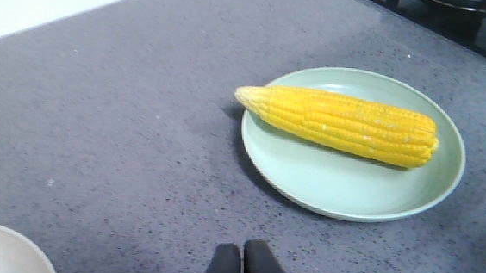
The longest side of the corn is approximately 0.179 metres.
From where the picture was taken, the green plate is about 0.367 metres away.
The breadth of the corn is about 0.046 metres.
